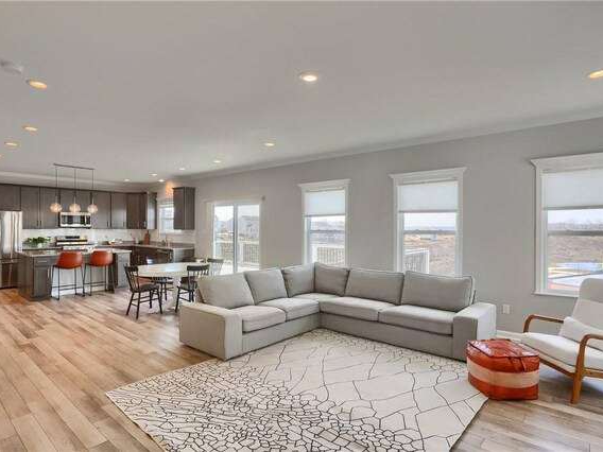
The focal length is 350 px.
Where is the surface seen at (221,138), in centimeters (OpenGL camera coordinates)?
(-116, 127, -507)

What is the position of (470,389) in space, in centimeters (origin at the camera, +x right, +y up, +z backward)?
(153, -148, -315)

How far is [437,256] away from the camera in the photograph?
518 cm

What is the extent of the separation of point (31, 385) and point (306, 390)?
2.51 m

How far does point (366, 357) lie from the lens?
3.94 meters

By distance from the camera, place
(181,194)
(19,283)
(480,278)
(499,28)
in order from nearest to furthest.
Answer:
(499,28)
(480,278)
(19,283)
(181,194)

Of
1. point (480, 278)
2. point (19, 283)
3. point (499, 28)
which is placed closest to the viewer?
point (499, 28)

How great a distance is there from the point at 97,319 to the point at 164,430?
11.8 feet

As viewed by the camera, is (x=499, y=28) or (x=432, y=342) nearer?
(x=499, y=28)

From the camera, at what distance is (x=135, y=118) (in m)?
4.10

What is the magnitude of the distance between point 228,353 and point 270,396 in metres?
0.93

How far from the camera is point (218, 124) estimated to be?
438cm

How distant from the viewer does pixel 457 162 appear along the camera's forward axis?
16.1 ft

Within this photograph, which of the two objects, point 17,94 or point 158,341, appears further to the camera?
point 158,341

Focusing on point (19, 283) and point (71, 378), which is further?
point (19, 283)

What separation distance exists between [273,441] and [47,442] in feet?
4.98

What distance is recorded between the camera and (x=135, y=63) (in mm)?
2727

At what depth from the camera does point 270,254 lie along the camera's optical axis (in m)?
7.28

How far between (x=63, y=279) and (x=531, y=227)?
847cm

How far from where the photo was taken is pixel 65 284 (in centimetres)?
737

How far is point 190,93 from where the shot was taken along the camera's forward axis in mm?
3360

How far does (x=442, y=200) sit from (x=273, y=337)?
10.0ft

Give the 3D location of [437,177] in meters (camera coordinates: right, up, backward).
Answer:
(1.97, 0.70, -5.06)
